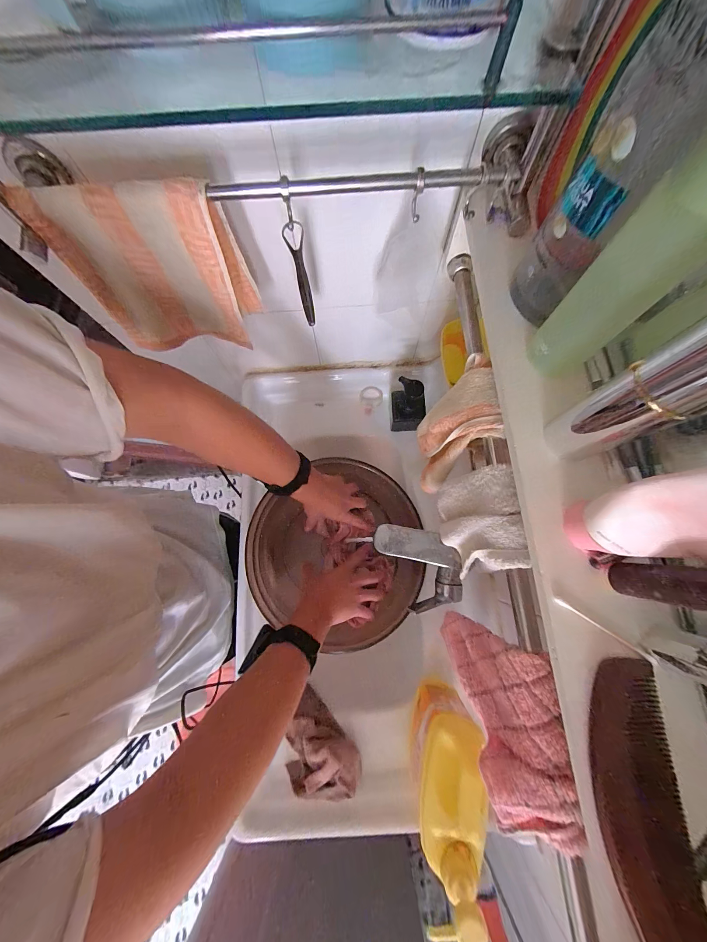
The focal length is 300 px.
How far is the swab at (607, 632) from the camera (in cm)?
20.8
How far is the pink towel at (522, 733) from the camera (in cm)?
32.8
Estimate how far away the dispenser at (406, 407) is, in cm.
60.8
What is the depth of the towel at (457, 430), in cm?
39.8
